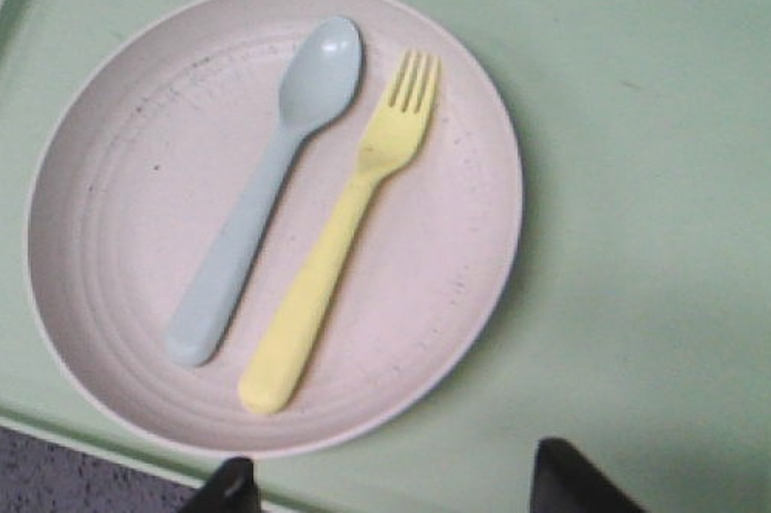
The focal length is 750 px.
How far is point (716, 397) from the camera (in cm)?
26.7
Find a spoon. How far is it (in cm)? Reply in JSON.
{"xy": [319, 84], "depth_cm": 33.3}
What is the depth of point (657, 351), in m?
0.276
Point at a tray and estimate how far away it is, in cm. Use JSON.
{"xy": [679, 82], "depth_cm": 30.7}
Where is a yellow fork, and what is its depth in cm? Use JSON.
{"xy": [400, 118], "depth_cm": 31.3}
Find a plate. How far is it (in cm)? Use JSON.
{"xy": [153, 152], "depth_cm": 34.0}
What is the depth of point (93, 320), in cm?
30.5
